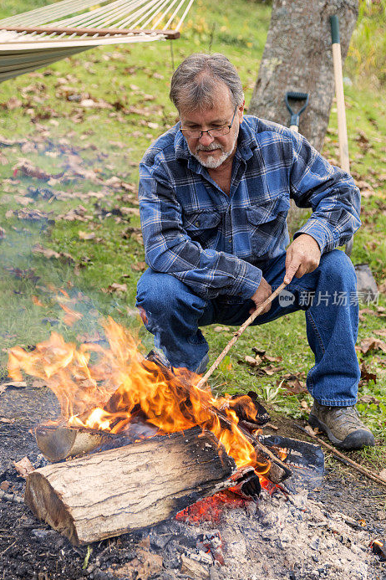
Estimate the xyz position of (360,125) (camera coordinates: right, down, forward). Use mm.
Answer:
(2309, -2257, 8100)

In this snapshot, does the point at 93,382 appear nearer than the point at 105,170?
Yes

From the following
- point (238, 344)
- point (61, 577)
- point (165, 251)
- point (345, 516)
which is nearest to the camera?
point (61, 577)

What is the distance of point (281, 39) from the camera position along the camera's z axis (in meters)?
4.66

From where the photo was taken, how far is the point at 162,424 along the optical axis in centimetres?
235

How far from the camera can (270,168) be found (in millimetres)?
2934

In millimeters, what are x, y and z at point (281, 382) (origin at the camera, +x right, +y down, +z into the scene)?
(524, 552, 3470)

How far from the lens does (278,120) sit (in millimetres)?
4674

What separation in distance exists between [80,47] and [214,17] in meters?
8.90

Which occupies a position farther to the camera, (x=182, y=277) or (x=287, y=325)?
(x=287, y=325)

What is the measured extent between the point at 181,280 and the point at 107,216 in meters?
2.42

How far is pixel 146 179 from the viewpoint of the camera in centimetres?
284

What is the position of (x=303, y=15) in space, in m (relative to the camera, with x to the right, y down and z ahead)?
(0.87, -2.15, 4.61)

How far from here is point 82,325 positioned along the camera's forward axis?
384 centimetres

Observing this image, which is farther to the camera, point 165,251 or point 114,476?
point 165,251

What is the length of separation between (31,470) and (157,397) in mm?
601

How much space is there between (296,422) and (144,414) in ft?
3.68

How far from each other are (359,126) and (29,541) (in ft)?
24.3

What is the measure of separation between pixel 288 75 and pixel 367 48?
550 centimetres

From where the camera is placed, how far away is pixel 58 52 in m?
2.72

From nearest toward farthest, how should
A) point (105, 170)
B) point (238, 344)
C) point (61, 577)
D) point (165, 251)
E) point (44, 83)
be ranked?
point (61, 577) < point (165, 251) < point (238, 344) < point (105, 170) < point (44, 83)

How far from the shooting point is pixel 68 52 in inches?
109

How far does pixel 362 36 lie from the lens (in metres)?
9.30
